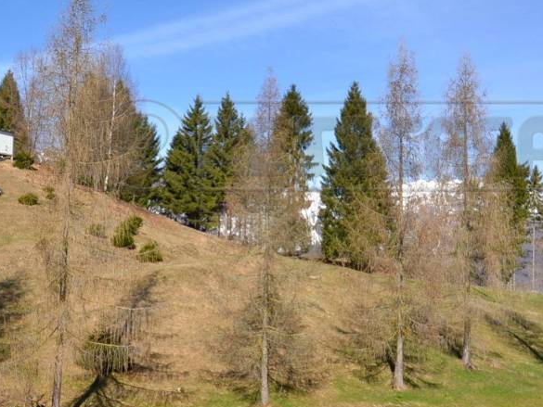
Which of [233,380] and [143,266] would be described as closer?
[233,380]

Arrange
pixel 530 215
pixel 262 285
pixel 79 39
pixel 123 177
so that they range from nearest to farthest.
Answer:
1. pixel 79 39
2. pixel 262 285
3. pixel 123 177
4. pixel 530 215

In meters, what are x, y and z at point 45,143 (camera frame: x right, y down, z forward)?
(-6.58, -1.81, 19.17)

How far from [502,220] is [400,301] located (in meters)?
7.20

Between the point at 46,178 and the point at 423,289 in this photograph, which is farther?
the point at 423,289

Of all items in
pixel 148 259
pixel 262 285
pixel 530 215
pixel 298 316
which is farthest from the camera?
pixel 530 215

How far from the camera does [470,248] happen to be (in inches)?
1153

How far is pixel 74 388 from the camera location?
23459mm

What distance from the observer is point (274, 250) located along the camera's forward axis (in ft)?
77.2

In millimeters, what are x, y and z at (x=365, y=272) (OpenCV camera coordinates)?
(5386, 3900, 36106)

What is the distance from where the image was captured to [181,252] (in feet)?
138

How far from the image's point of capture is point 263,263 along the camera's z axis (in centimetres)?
2409

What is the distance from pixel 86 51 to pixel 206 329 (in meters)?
15.6

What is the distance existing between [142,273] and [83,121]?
17.5 meters

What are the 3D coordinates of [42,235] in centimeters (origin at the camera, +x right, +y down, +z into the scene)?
(-651, 86, 1902)

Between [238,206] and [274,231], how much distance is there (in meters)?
1.60

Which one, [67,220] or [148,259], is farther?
[148,259]

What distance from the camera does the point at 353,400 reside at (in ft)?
83.8

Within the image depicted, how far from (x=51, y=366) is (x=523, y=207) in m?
46.4

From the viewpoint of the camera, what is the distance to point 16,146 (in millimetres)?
55787

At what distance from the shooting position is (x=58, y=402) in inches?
762

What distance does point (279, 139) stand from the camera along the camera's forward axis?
2257 cm

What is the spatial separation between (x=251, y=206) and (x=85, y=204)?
6.17 metres
